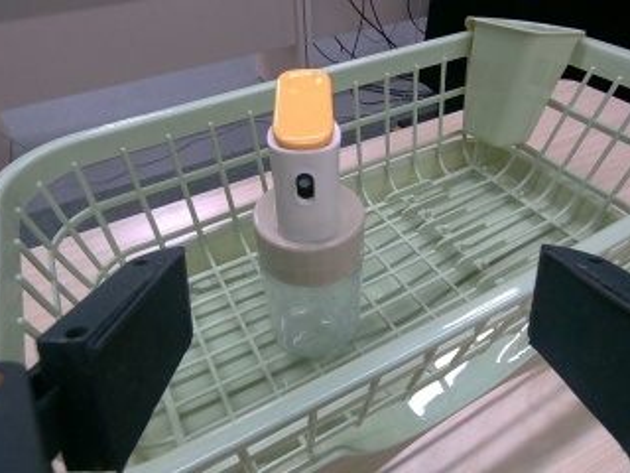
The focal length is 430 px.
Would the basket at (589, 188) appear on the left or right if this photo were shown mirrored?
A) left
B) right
A)
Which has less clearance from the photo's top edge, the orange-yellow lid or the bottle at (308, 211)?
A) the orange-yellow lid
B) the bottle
A)
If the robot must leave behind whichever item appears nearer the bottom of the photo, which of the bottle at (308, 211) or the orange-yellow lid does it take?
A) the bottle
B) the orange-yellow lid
B)
